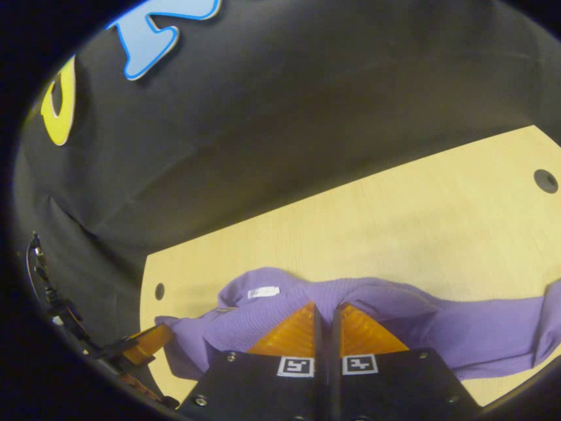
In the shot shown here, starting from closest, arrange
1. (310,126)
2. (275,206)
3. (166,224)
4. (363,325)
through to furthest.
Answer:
(363,325), (310,126), (275,206), (166,224)

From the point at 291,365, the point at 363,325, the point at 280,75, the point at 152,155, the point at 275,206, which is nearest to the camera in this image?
the point at 291,365

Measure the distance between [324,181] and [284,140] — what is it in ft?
0.368

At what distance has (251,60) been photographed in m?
0.189

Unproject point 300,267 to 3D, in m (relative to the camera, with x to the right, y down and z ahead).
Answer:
(0.028, 0.097, 0.307)

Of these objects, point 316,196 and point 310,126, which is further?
point 316,196

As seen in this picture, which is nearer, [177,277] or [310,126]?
[310,126]

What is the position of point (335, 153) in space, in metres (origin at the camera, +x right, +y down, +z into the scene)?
(0.081, -0.100, 0.303)

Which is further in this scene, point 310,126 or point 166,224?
point 166,224

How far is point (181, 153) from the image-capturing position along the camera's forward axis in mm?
309

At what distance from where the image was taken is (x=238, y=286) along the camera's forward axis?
0.308 meters

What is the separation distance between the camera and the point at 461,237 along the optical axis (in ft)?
0.650

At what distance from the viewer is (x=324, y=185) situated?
363mm

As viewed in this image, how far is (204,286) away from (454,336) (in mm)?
427

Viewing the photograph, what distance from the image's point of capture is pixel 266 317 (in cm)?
14.6

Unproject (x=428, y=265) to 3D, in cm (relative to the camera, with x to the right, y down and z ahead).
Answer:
(18.0, 8.1, 20.5)

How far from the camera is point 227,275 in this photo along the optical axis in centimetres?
37.5

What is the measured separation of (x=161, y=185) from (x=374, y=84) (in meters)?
0.415

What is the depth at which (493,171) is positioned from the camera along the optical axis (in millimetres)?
208

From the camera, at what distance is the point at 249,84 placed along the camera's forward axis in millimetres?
218

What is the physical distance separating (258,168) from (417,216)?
0.850 ft

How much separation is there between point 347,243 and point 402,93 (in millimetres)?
259

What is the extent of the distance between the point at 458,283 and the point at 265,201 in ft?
1.152
